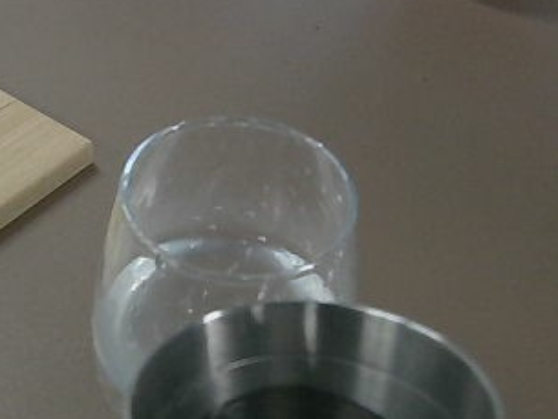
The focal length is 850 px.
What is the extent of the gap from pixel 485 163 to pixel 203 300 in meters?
0.382

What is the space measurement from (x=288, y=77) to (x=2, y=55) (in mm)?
201

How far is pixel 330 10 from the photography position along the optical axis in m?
0.677

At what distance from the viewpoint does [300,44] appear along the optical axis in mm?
635

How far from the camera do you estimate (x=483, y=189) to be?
0.538 m

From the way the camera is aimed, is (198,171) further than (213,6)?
No

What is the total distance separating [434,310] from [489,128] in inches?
6.88

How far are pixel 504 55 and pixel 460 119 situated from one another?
0.099 metres

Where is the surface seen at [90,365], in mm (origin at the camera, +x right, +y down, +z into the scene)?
(-91, 75, 409)

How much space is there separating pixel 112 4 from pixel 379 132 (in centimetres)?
23.6

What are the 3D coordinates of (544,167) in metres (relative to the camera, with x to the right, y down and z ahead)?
(0.171, -0.027, 0.561)

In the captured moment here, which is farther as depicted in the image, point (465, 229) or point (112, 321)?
point (465, 229)

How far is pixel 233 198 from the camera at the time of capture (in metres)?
0.250

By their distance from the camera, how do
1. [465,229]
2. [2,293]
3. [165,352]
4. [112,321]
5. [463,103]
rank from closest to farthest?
[165,352] < [112,321] < [2,293] < [465,229] < [463,103]

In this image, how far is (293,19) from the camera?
2.166 feet

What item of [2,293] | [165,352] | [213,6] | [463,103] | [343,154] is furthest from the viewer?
[213,6]

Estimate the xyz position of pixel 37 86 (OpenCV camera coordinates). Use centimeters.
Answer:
(-16.2, -8.2, 56.3)

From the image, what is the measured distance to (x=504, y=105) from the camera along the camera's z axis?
0.606 metres

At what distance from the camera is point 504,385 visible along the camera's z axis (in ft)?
1.411

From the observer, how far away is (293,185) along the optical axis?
0.245 metres

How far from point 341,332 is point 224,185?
0.079 m

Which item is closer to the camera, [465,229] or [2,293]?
[2,293]

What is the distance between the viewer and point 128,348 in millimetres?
230
